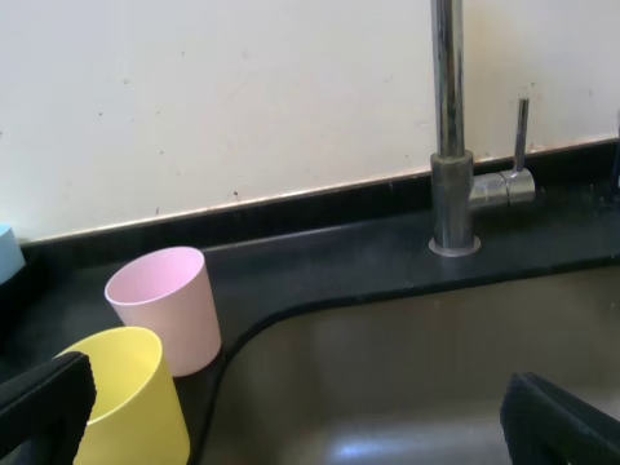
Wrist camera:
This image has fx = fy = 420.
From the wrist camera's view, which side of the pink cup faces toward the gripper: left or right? right
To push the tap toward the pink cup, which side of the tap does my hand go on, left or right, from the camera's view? right
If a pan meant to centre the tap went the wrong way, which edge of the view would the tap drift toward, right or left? right
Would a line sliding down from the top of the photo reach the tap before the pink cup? yes
